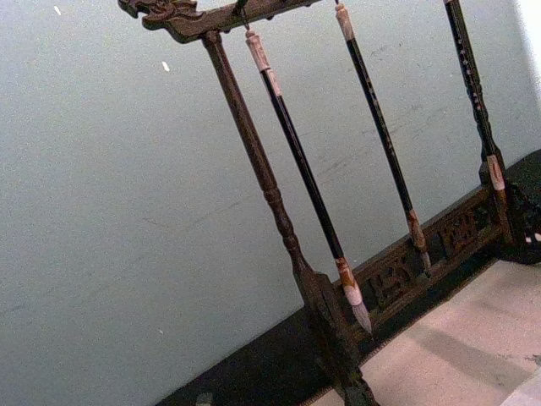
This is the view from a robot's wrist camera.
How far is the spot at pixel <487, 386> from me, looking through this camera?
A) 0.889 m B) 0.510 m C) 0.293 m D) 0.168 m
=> C)
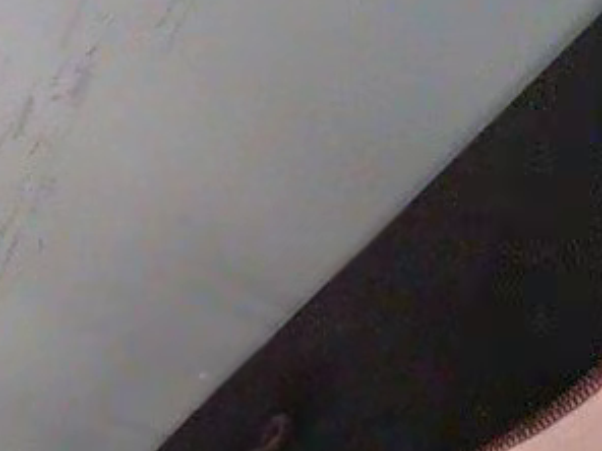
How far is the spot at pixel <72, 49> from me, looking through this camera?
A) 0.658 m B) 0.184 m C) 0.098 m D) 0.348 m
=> D)
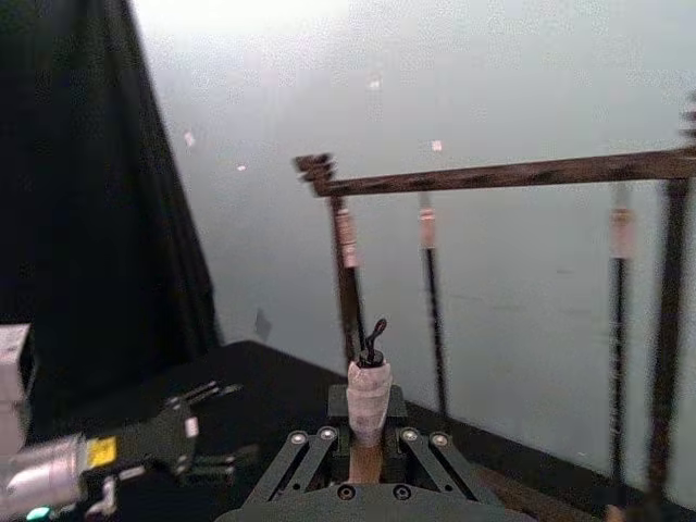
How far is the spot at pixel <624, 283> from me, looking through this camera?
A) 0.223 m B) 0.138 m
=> A)
